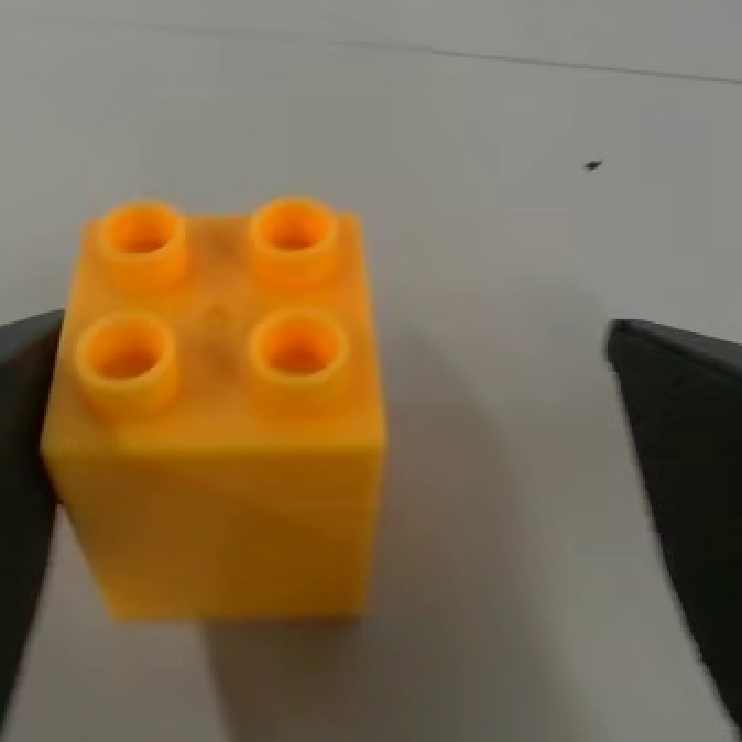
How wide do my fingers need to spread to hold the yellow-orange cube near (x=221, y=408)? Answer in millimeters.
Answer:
31 mm
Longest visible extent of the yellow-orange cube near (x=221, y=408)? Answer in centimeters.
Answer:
around 4.6 cm
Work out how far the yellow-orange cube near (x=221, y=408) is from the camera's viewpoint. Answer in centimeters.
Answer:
Somewhere near 7.9 cm.
